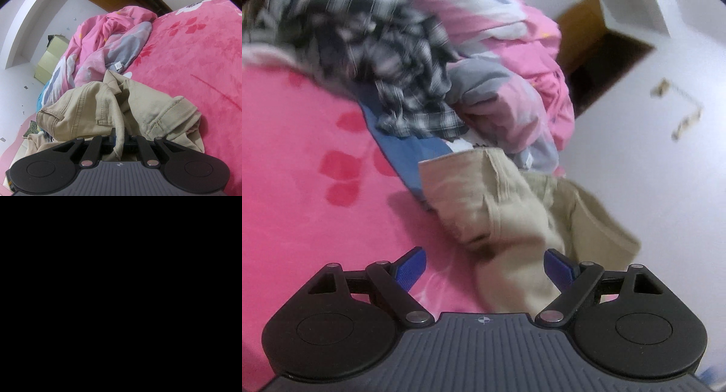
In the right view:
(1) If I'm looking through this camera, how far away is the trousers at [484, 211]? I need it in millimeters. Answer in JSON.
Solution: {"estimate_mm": 184}
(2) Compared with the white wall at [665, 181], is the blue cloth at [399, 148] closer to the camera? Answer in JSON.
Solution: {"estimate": true}
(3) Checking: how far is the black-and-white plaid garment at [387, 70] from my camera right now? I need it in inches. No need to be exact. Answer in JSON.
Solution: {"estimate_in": 10}
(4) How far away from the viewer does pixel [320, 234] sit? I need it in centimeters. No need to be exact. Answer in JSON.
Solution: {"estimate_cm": 14}
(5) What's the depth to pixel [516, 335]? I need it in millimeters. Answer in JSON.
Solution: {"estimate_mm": 55}
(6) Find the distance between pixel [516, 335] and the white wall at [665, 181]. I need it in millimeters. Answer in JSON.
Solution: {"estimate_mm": 1676}
